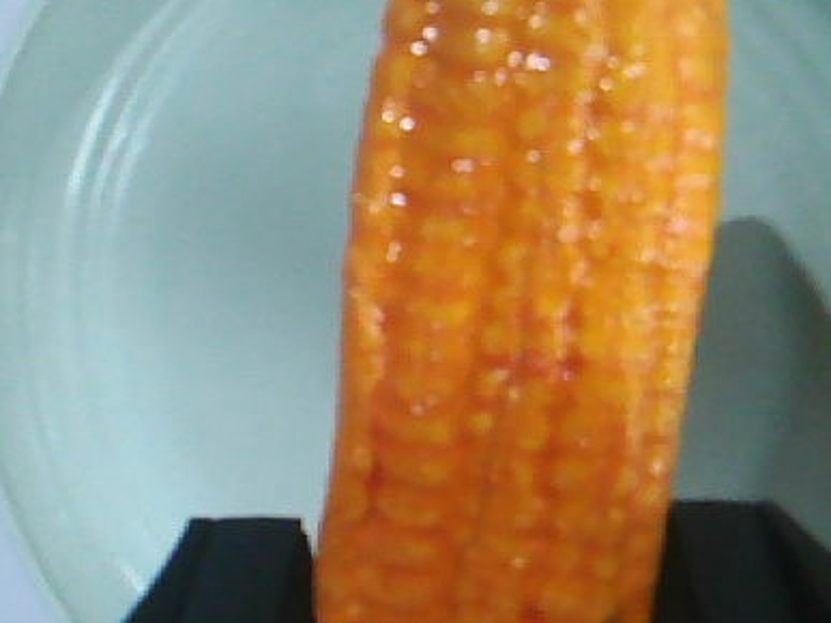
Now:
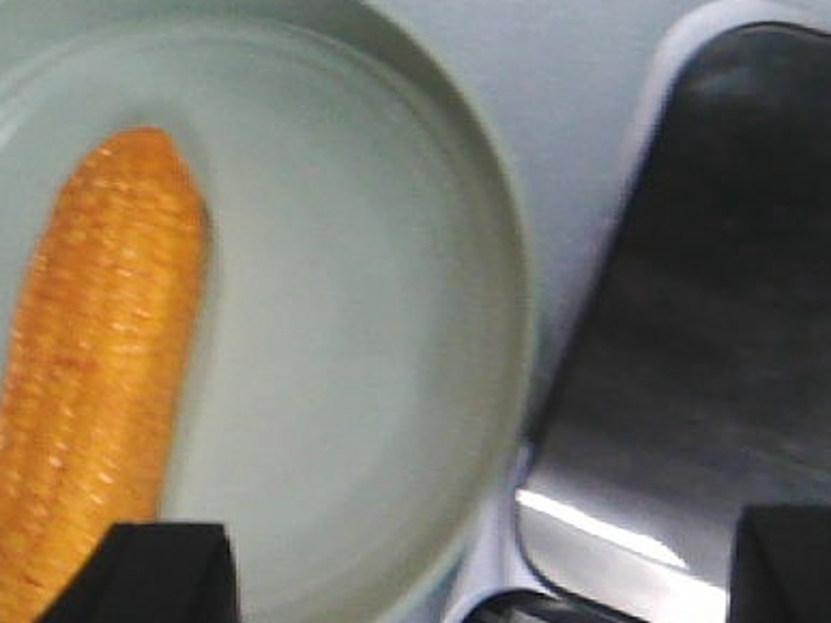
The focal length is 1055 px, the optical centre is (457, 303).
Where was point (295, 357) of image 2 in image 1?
hidden
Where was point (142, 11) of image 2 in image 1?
out of view
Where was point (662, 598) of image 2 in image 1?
out of view
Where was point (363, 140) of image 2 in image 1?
hidden
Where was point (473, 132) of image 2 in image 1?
out of view
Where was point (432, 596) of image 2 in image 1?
out of view
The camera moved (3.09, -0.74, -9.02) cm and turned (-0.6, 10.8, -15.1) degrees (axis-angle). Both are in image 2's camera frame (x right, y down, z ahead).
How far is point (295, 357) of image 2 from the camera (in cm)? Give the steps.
In image 1: hidden, so can't triangulate
Depth ≈ 29.2 cm
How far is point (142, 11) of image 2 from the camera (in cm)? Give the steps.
In image 1: out of view, so can't triangulate
Depth ≈ 28.7 cm
